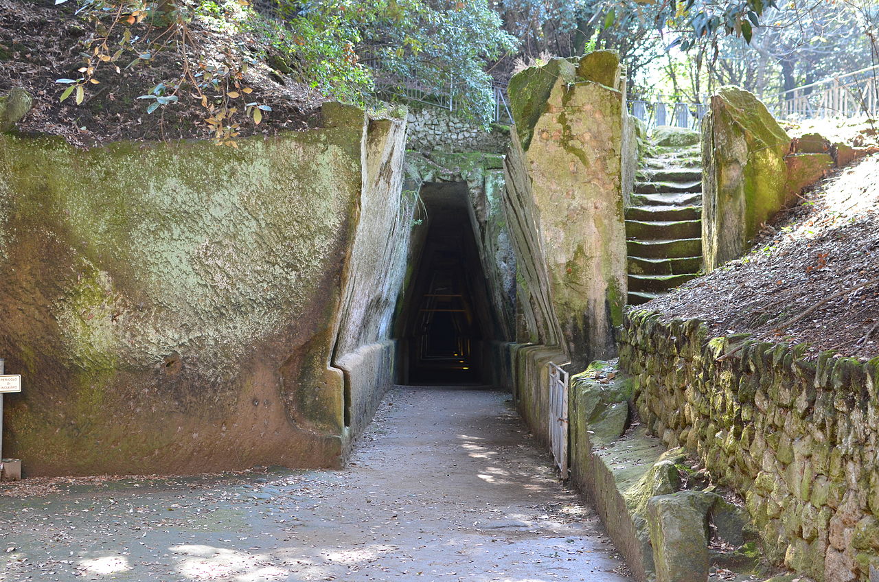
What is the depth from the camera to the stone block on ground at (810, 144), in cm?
750.4
